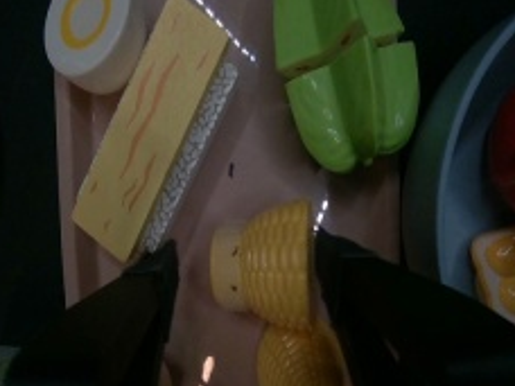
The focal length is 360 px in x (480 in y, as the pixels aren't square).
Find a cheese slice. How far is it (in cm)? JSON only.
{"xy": [147, 125], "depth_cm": 14.3}
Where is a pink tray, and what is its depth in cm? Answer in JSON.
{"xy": [105, 272], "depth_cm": 17.6}
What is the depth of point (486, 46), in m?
0.124
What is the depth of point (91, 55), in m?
0.142
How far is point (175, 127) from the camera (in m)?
0.143
